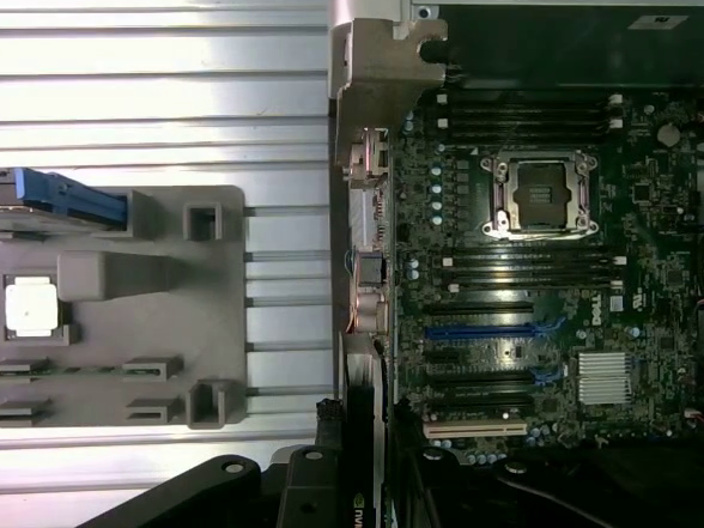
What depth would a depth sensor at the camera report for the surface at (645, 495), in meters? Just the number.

0.314

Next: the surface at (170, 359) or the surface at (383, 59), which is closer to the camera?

surface at (383, 59)

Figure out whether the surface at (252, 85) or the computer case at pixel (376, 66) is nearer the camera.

computer case at pixel (376, 66)

